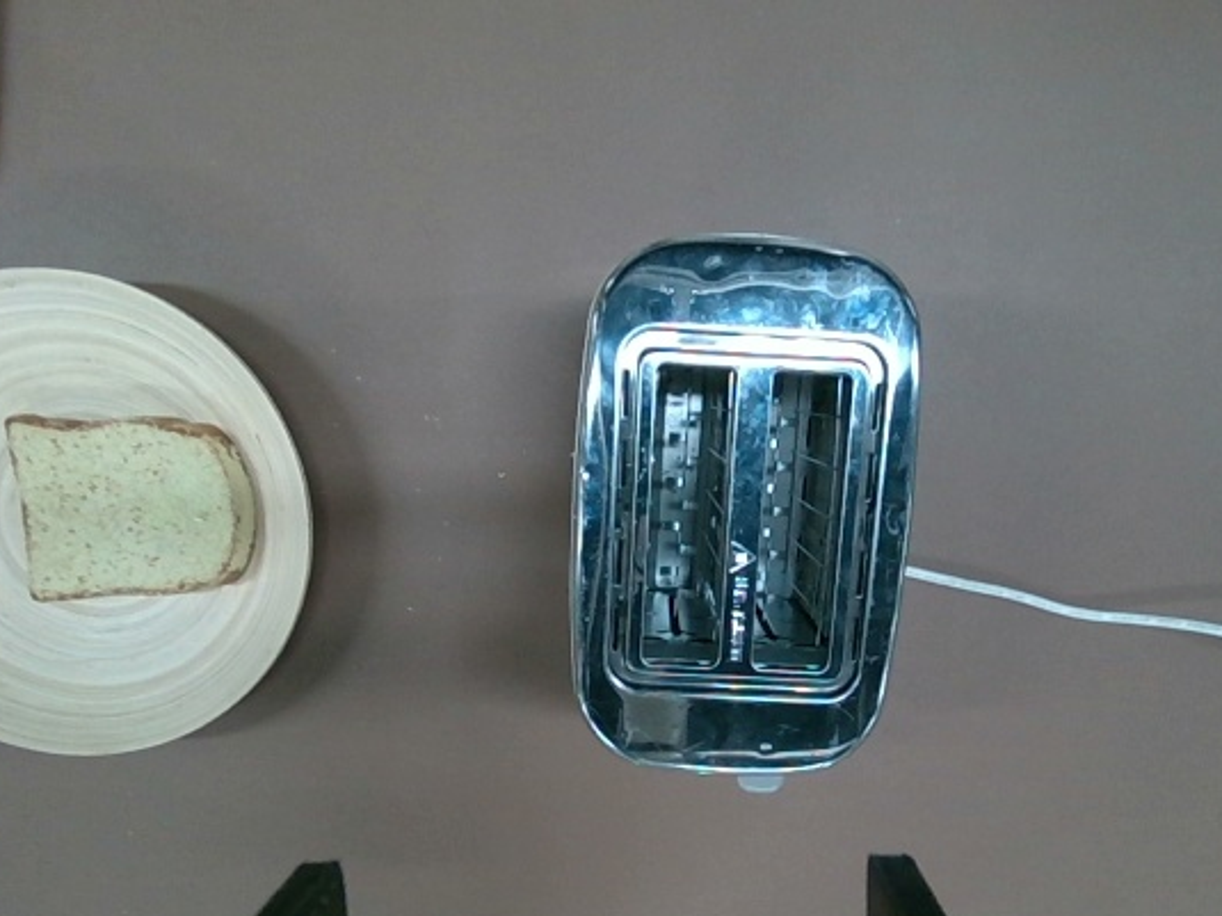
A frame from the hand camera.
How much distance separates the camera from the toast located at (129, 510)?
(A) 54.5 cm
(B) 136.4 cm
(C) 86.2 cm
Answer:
(A)
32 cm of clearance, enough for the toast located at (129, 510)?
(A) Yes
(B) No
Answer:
(A)
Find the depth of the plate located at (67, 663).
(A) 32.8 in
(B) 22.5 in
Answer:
(B)
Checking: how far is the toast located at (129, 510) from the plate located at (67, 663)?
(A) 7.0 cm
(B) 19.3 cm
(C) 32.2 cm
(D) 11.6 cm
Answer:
(D)
